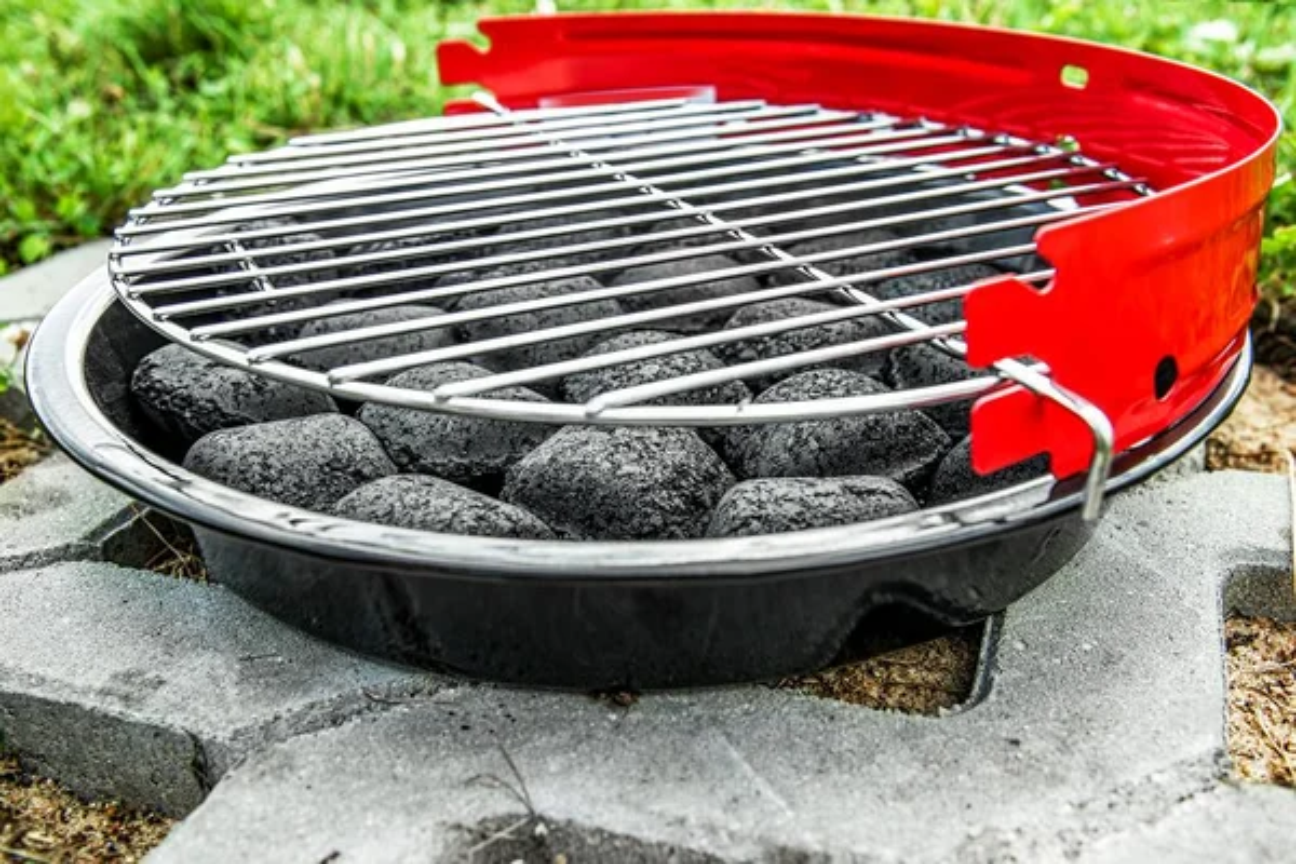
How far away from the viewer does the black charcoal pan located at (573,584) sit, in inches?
19.7 inches
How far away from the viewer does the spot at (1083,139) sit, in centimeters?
72.1 centimeters
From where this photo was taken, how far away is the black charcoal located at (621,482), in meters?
0.560 meters
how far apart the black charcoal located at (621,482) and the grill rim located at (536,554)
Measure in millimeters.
64 millimeters
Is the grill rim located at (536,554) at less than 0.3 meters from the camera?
no
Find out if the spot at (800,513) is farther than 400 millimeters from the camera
yes
